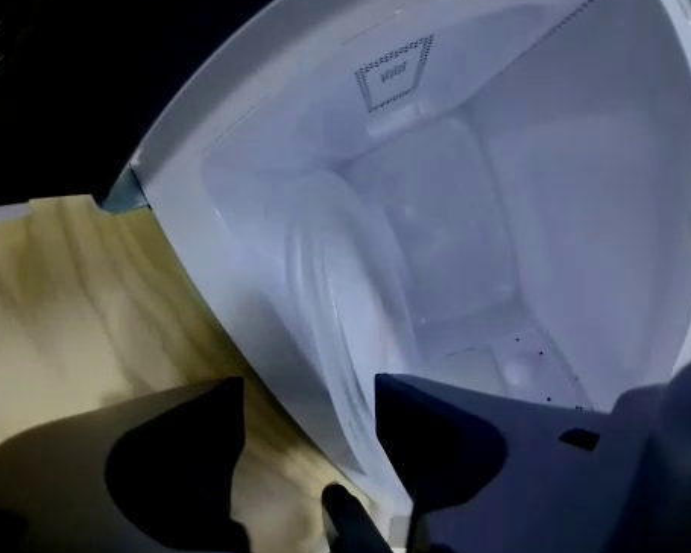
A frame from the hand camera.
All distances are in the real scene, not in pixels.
The Euclidean distance from the spot at pixel column 407, row 243 to the spot at pixel column 99, row 315 measures 33 cm.
The Euclidean distance from the spot at pixel column 441, row 117 to the spot at pixel column 415, row 116 measures 4 cm.
The Euclidean distance from the spot at pixel column 213, row 327 to the spot at pixel column 158, row 218 measures 5 cm.
From the viewpoint of this photo, the spot at pixel column 441, row 117 is 24 cm away.
The spot at pixel column 213, row 325 has a depth from the camera of 9 cm.
